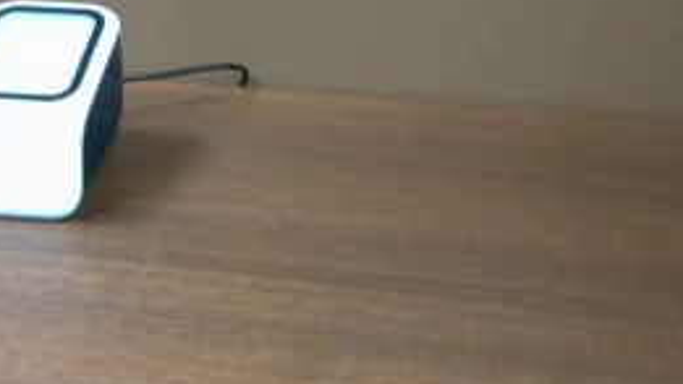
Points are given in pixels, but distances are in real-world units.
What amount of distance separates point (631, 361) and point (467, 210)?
134 mm

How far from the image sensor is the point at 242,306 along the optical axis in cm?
40.8

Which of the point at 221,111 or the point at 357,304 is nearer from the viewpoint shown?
the point at 357,304

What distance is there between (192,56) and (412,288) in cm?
29.3

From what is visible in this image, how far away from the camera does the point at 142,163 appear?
52.4 cm

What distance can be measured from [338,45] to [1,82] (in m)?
0.250

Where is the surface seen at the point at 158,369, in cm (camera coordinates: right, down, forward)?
(-7.9, 7.6, 37.0)

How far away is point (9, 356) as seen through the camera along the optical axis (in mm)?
371

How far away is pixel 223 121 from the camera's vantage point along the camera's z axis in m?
0.580

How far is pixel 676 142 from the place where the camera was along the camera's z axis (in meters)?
0.582

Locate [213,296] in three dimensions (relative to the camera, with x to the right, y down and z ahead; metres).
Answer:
(-0.062, 0.050, 0.414)

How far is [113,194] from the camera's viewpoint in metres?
0.489

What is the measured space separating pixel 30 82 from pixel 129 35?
0.179 m

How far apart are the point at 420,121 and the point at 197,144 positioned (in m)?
0.156

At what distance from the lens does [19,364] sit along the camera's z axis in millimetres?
367

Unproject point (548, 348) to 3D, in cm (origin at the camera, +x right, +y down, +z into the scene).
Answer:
(9.2, 6.9, 39.3)

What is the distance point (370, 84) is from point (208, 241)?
22.6cm

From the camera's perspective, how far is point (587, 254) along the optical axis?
458 millimetres

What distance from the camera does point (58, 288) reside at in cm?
41.2
